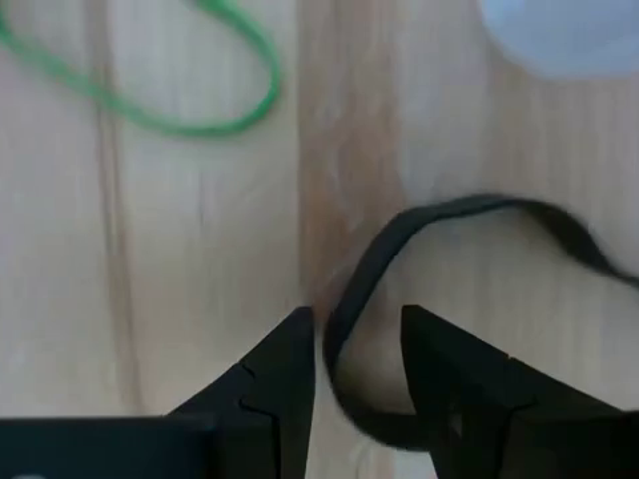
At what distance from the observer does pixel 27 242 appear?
98mm

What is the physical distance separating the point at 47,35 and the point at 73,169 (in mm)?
28

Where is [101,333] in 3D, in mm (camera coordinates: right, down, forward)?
(-53, 23, 104)

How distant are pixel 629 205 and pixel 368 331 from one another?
75mm

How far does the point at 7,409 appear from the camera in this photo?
0.106 m

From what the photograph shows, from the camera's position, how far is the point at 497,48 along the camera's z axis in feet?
0.328

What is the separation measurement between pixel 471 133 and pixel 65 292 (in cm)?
10.4

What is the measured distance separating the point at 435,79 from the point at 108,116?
7.4 centimetres

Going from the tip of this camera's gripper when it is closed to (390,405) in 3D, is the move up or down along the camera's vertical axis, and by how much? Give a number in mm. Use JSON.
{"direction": "down", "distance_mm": 25}

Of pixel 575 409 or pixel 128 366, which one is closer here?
pixel 575 409

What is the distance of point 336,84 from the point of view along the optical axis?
98 mm

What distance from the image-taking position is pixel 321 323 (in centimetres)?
10.9

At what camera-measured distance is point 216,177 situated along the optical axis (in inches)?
3.92

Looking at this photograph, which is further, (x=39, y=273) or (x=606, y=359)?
(x=606, y=359)

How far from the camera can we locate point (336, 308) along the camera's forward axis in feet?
0.355

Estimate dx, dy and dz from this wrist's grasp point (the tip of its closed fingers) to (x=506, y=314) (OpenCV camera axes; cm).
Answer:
(4.1, 0.0, 0.5)

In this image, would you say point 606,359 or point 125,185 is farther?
point 606,359

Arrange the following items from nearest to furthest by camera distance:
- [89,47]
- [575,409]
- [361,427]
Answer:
1. [575,409]
2. [89,47]
3. [361,427]

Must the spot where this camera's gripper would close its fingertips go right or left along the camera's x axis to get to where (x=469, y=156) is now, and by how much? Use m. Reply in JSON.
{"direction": "right", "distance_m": 0.027}

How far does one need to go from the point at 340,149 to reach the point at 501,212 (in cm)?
4.4

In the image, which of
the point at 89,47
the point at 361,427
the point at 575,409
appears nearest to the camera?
the point at 575,409

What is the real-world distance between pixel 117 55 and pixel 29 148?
0.029 meters

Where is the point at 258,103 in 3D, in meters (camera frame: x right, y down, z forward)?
(-0.014, -0.031, 0.097)

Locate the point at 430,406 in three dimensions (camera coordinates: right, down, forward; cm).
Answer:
(2.2, 3.3, 8.5)

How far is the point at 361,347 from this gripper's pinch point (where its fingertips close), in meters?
0.009

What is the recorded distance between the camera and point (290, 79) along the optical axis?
3.81 inches

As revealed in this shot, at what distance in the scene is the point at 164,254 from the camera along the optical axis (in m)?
0.102
